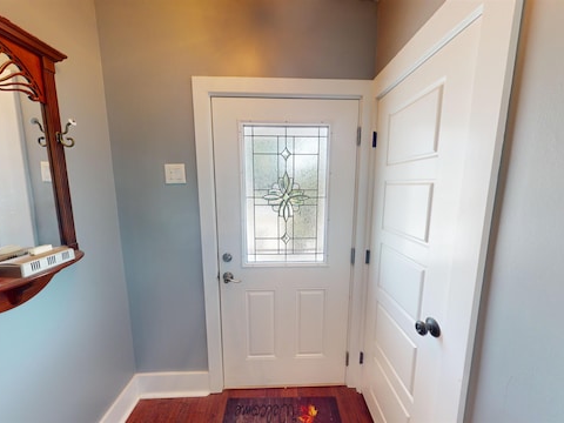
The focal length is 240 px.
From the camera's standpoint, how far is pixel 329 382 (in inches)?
65.0

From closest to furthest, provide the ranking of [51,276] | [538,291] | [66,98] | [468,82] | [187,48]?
1. [538,291]
2. [468,82]
3. [51,276]
4. [66,98]
5. [187,48]

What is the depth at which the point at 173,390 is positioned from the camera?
5.27 feet

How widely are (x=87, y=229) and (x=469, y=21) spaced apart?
68.4 inches

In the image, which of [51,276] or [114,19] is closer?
[51,276]

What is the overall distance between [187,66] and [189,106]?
0.68 feet

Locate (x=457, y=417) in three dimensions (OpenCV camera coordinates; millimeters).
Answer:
(557, 653, 753)

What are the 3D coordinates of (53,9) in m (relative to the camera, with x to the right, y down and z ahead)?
(-1.00, -0.88, 1.05)

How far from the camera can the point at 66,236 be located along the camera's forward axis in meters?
1.06

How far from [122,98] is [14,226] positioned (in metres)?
0.83

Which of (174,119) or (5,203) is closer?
(5,203)

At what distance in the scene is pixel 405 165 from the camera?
1070 mm

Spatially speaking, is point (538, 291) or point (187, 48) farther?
point (187, 48)

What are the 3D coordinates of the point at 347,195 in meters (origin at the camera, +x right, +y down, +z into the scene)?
(0.40, -0.10, 1.45)

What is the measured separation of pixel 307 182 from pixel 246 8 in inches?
39.1

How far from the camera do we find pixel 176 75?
4.36 ft

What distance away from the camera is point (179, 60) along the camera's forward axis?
1319 mm

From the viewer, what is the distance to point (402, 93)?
109 centimetres

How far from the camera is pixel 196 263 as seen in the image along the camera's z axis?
4.91 feet

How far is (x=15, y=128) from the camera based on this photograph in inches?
34.5

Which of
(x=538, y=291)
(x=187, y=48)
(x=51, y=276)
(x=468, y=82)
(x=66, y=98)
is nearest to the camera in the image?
(x=538, y=291)

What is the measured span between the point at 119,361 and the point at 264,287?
3.19 ft

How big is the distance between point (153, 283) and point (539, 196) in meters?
1.76
